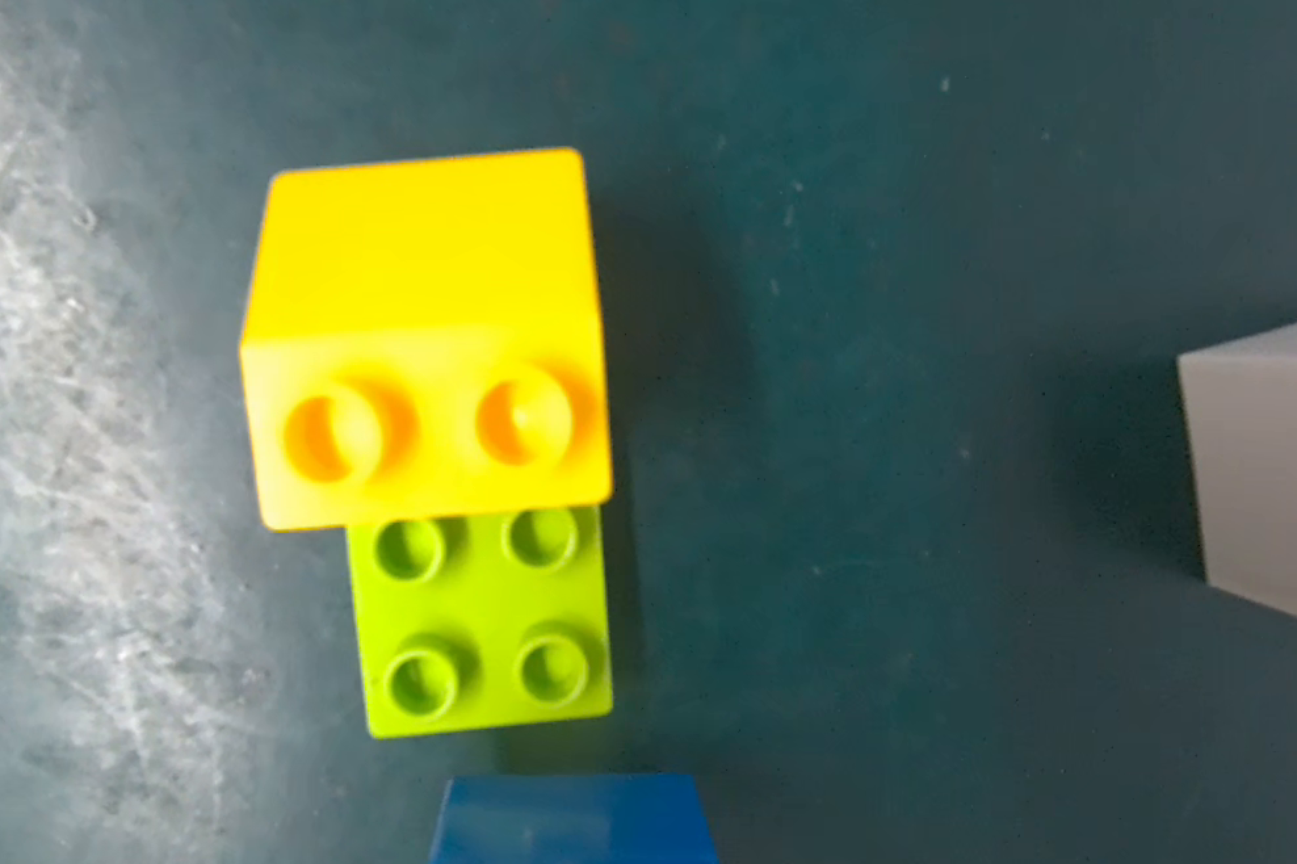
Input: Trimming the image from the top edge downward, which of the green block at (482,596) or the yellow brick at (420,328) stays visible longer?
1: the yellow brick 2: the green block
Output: 2
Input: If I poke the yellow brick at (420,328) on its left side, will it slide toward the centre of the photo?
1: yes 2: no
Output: 1
